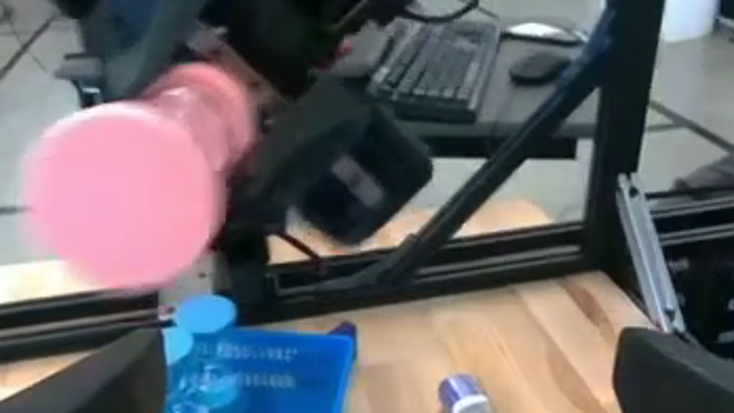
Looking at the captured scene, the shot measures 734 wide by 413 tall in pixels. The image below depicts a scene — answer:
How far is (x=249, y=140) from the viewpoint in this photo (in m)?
0.238

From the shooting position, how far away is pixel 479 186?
2.056ft

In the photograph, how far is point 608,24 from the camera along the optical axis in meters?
0.585

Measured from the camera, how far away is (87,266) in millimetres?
152

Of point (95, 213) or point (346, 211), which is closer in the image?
point (95, 213)

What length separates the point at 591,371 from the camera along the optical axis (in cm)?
56.6

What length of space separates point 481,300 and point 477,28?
26.15 inches

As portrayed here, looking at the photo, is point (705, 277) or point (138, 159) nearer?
point (138, 159)

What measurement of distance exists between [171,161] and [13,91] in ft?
14.110

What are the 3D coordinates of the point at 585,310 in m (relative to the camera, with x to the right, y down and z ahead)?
(0.201, 0.097, 0.639)

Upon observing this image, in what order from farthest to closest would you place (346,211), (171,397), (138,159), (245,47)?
(171,397) > (346,211) > (245,47) > (138,159)

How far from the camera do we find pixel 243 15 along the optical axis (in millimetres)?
280

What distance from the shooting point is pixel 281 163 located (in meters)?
0.247

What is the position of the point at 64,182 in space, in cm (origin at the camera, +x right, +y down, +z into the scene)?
(-6.7, -0.5, 14.7)

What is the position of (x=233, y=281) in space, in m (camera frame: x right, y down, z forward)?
(-0.121, 0.068, 0.610)

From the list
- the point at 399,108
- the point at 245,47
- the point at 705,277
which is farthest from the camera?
the point at 399,108

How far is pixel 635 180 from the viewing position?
2.139 feet

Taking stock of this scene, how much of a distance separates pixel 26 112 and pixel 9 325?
11.007 ft

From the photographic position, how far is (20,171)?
2.938m

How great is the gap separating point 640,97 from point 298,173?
45.1cm

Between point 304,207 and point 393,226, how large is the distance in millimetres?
468

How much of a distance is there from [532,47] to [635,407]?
109.0 cm

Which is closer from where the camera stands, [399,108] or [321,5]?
[321,5]
